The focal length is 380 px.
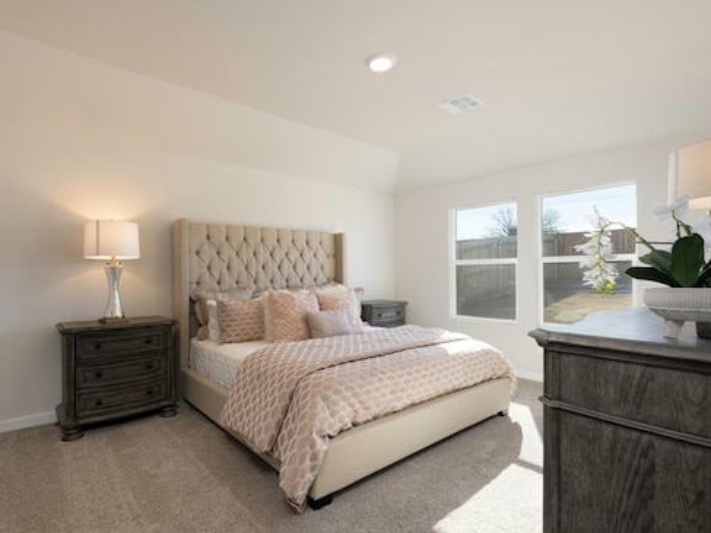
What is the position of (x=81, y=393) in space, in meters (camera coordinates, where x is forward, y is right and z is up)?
(2.60, -2.01, -0.93)

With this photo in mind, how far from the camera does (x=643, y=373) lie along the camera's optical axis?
2.88 ft

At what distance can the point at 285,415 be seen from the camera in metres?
2.06

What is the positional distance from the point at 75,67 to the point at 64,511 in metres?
2.87

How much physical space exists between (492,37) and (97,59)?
2711mm

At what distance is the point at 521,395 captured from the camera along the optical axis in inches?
152

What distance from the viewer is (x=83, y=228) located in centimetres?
300

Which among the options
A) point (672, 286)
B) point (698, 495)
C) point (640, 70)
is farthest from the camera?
point (640, 70)

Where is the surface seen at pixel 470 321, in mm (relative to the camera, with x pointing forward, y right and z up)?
(4859, 1394, -691)

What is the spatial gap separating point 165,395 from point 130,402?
10.6 inches

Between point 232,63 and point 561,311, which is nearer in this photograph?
point 232,63

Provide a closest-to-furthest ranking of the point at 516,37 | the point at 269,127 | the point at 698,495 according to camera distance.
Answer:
the point at 698,495, the point at 516,37, the point at 269,127

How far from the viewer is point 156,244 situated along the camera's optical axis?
136 inches

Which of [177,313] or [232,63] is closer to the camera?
[232,63]

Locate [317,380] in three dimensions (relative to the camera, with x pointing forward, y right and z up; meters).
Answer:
(2.07, -0.22, -0.63)

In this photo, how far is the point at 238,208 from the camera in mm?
4029

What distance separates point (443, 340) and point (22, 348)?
10.9 feet

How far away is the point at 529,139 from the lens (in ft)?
13.4

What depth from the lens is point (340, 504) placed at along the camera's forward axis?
1.99m

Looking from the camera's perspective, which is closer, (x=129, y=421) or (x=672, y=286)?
(x=672, y=286)

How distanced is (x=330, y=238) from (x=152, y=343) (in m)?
2.46

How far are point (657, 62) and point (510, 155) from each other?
152 centimetres

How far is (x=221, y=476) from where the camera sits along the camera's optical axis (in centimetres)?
220
